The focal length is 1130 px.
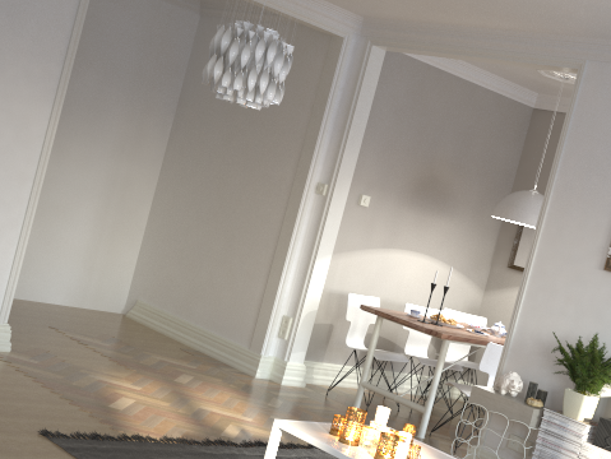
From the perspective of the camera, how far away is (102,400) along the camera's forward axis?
21.4 ft

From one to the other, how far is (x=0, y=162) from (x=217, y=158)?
8.60 feet

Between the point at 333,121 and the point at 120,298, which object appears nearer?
the point at 333,121

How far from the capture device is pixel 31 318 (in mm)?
8703

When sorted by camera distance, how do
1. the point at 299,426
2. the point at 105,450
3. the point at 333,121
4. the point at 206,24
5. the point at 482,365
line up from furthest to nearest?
the point at 206,24 → the point at 333,121 → the point at 482,365 → the point at 105,450 → the point at 299,426

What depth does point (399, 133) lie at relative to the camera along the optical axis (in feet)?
29.4

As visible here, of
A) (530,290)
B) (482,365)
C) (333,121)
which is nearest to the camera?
(530,290)

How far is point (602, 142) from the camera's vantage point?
21.9 feet

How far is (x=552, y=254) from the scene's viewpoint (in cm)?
679

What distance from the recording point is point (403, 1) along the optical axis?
24.1 feet

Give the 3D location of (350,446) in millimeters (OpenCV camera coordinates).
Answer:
(178, 867, 4496)

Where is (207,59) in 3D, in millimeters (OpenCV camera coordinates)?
(-818, -1437, 9775)

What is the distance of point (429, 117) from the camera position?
9.13 metres

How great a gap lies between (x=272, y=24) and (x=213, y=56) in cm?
440

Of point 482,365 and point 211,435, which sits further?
point 482,365

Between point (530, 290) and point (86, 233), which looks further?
point (86, 233)

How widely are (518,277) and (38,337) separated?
4035mm

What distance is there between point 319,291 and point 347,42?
1865 millimetres

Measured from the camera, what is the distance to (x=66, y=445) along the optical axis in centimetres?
541

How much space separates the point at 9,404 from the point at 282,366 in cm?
287

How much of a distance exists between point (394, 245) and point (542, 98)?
194 cm

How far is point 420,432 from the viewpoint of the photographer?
7.72 meters

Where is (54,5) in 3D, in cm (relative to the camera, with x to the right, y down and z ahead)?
(-149, -134, 706)
